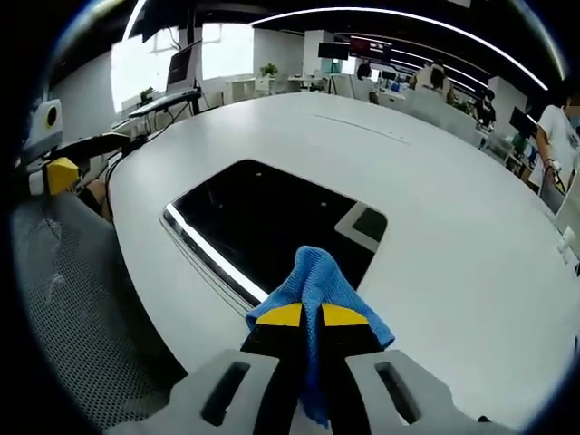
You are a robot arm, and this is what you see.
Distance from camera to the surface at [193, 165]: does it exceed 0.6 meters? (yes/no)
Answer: no
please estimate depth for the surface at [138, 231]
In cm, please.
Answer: 18
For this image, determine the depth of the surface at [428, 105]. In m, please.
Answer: 0.78
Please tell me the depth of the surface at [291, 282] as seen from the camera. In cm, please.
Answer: 12
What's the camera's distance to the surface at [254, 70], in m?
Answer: 4.07
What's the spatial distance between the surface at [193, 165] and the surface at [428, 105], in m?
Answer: 1.21
